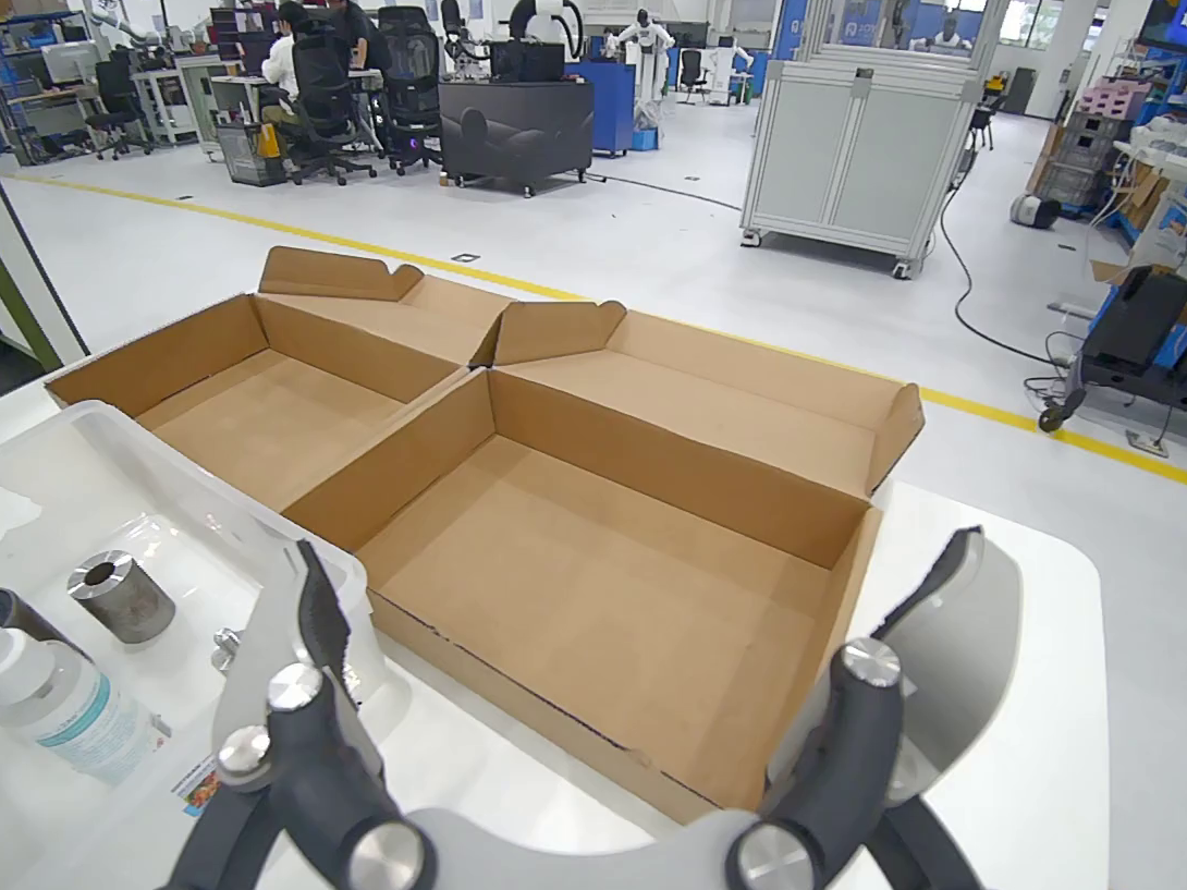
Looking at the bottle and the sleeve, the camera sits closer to the bottle.
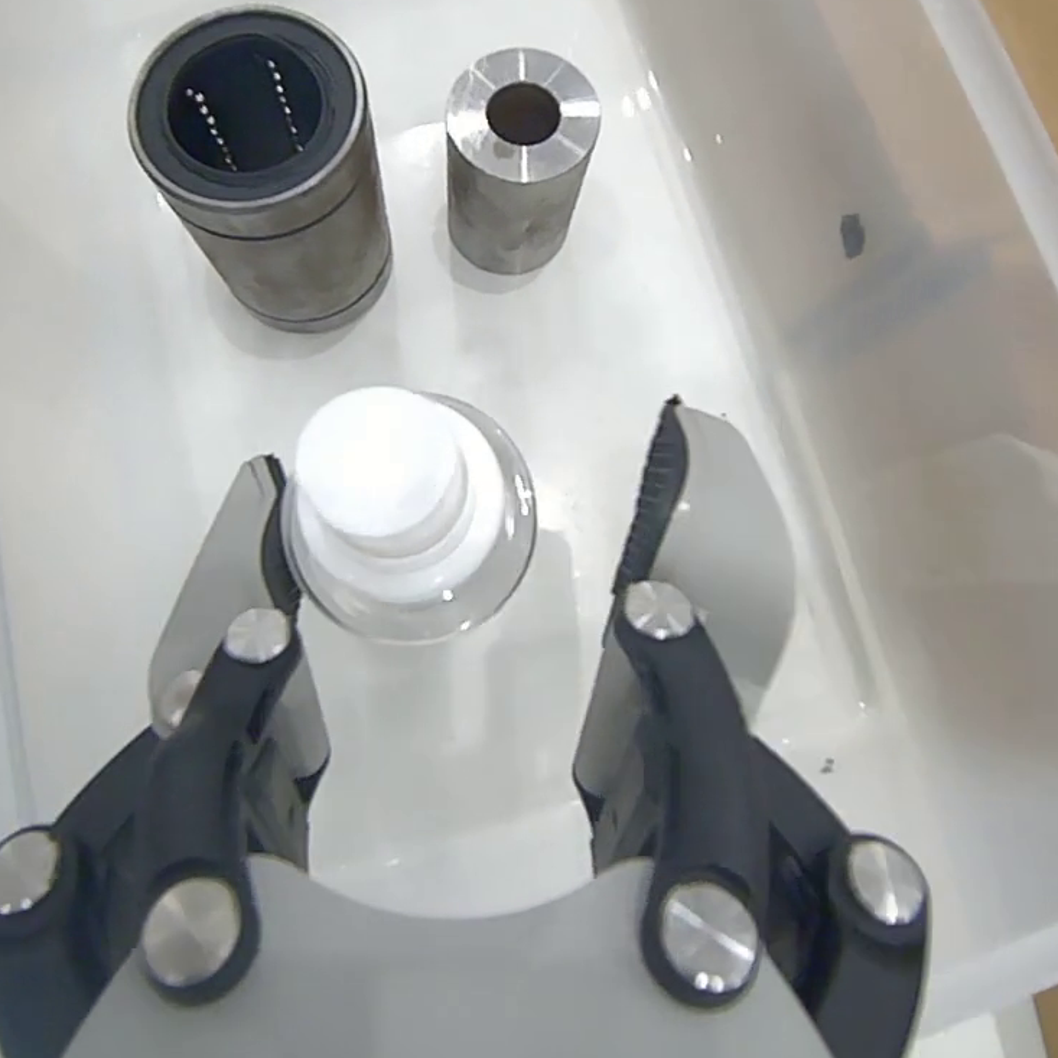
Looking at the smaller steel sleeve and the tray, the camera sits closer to the tray.
